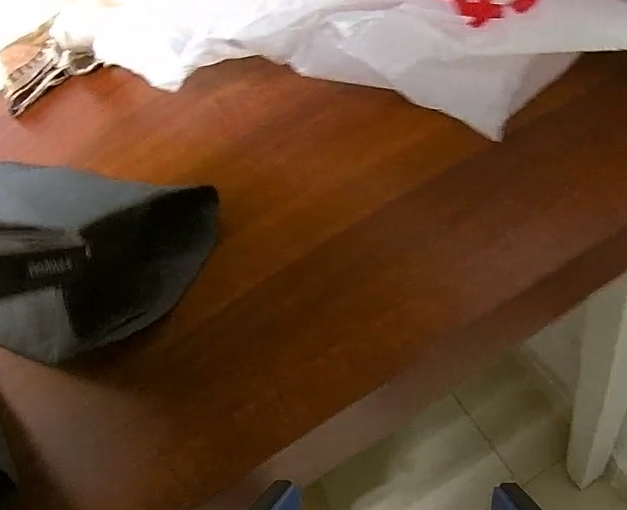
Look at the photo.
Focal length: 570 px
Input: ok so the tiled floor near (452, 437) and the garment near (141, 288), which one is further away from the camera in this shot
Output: tiled floor
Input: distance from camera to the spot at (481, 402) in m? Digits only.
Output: 1.042
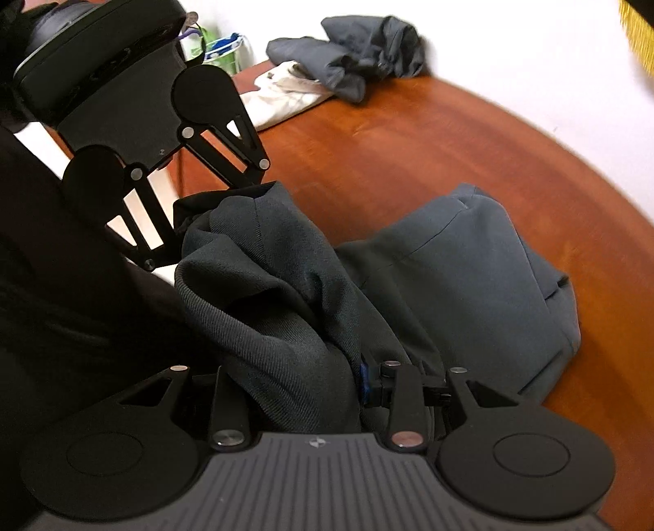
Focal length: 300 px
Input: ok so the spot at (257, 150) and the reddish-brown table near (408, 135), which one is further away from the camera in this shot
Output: reddish-brown table near (408, 135)
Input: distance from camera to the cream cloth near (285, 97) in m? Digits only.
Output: 0.618
